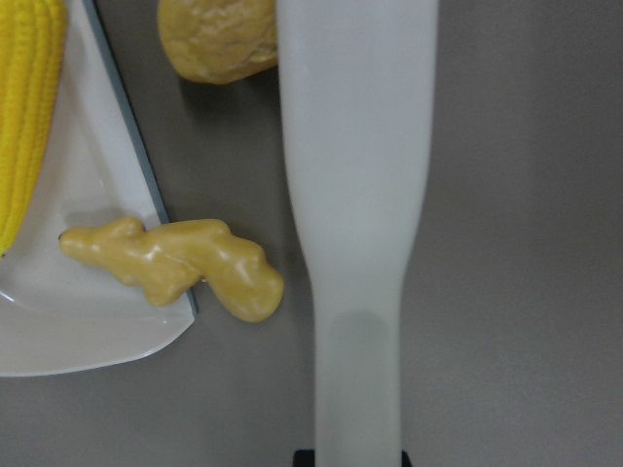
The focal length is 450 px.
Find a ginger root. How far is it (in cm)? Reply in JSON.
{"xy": [165, 260], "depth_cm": 26.2}
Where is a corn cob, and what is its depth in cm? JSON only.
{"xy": [33, 24], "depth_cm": 21.7}
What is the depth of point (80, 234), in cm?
26.6
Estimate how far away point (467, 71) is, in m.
0.23
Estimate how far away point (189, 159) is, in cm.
26.7
